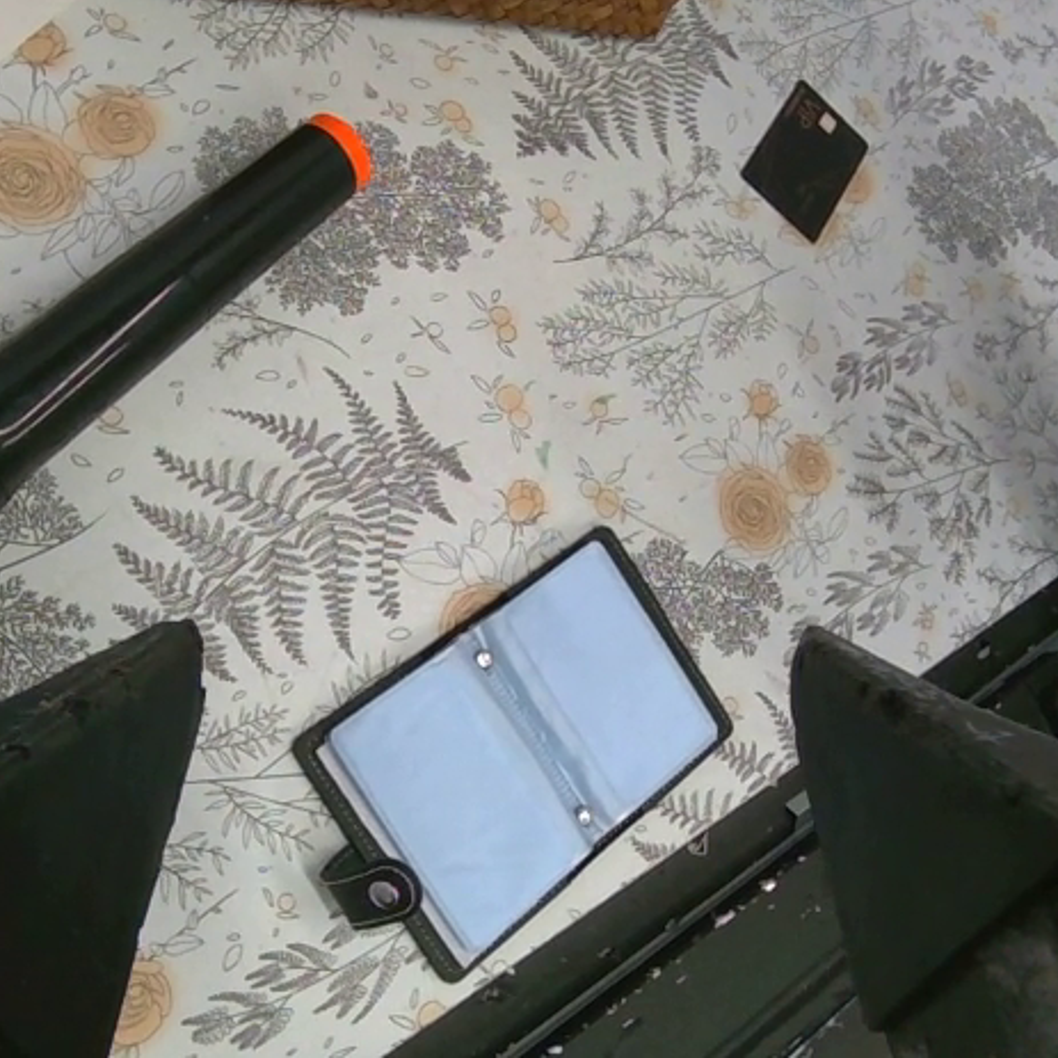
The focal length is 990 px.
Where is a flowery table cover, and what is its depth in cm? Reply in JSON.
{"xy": [864, 419], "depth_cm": 49.1}
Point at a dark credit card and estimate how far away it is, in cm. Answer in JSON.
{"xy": [803, 161], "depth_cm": 51.2}
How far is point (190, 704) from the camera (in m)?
0.14
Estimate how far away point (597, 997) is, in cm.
37.2
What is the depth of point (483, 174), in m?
0.43
